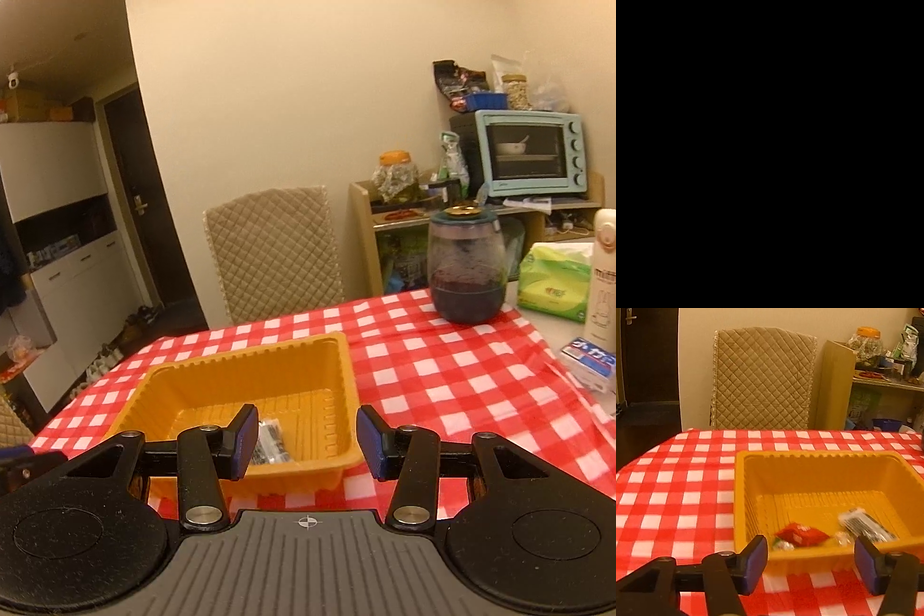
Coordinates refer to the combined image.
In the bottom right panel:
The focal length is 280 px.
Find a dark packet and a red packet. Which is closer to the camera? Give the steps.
Dark packet: at (866, 524), depth ≈ 37.0 cm
Red packet: at (801, 534), depth ≈ 33.2 cm
Compare the depths: 33.2 < 37.0
Closer to the camera: red packet
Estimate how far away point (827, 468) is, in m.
0.448
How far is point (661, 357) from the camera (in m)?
2.471
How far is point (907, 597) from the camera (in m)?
0.070
